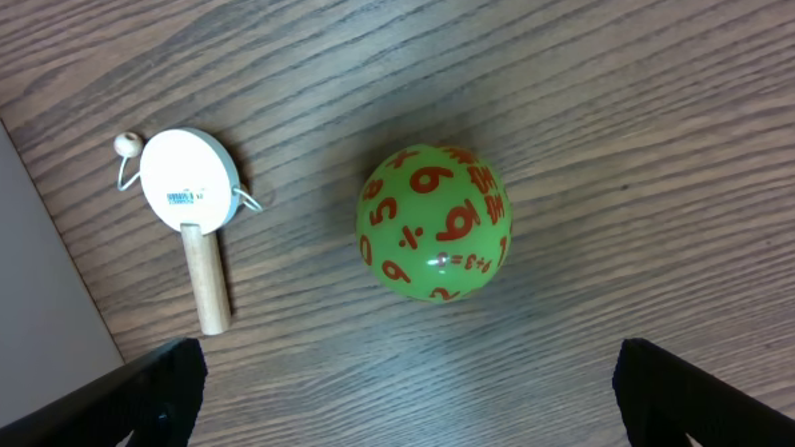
<question>If the robot finishes with the green numbered ball and moves on to the wooden handle, is its sideways motion in the image to the left or right?</question>
<answer>Left</answer>
<question>Would the wooden handle survive a crop that discards the right half of the image?</question>
<answer>Yes</answer>
